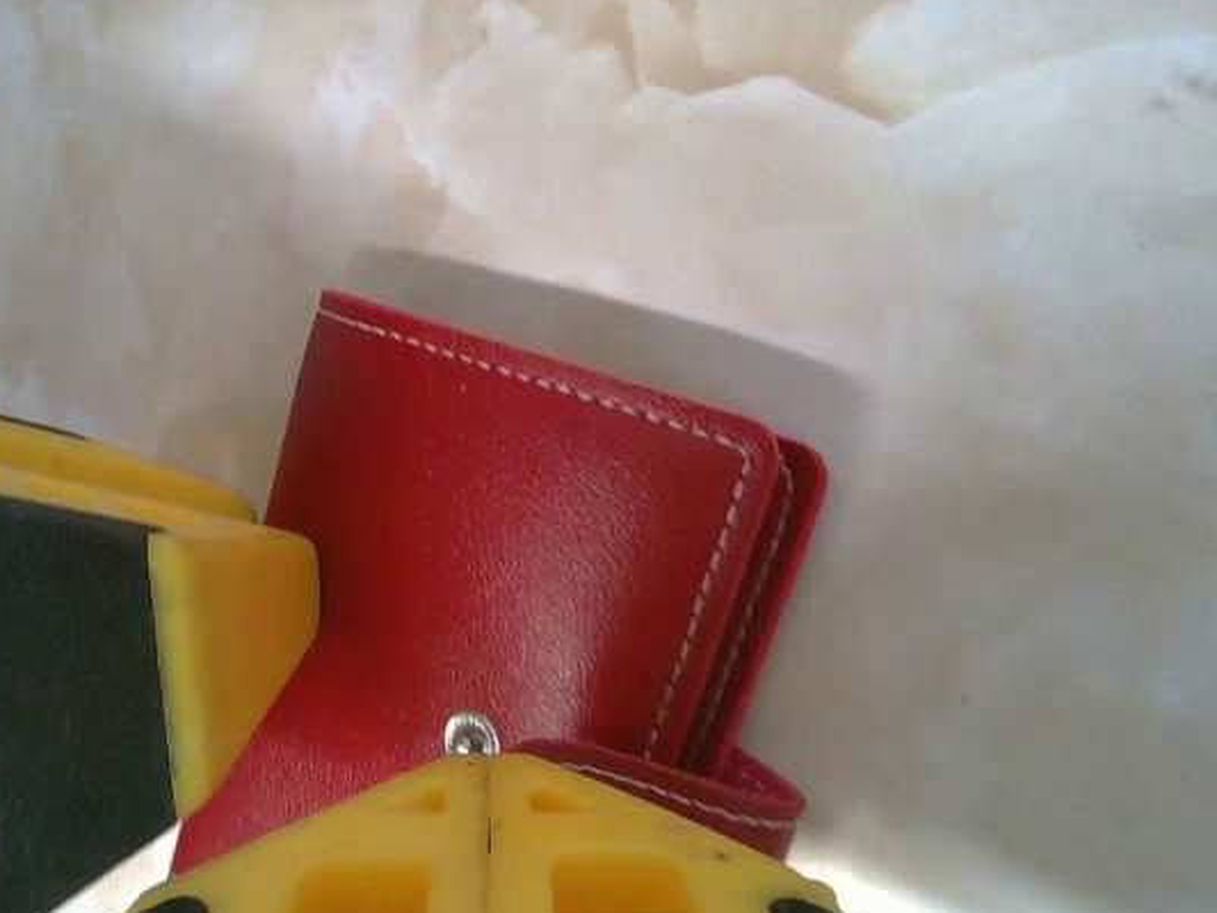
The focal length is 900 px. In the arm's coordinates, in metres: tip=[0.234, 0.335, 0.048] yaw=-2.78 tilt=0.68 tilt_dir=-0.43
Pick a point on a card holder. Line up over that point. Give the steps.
Card holder: at (508, 542)
Where the gripper would land: (580, 742)
Offset right in the picture ~ -0.011 m
Offset up in the picture ~ 0.025 m
Picture right, in the arm's axes = (cos(yaw), sin(yaw)) = (cos(-2.78), sin(-2.78)) = (-0.935, -0.354)
Picture up, in the arm's axes = (-sin(yaw), cos(yaw)) = (0.354, -0.935)
Move = offset right * picture right + offset up * picture up = -0.011 * (-0.935, -0.354) + 0.025 * (0.354, -0.935) = (0.019, -0.019) m
Goal = tip + move = (0.234, 0.335) + (0.019, -0.019) = (0.253, 0.316) m
Length of the move = sqrt(0.019**2 + (-0.019)**2) = 0.027 m
Lined up to begin with (within 0.02 m)? 0.027 >= 0.02, so no
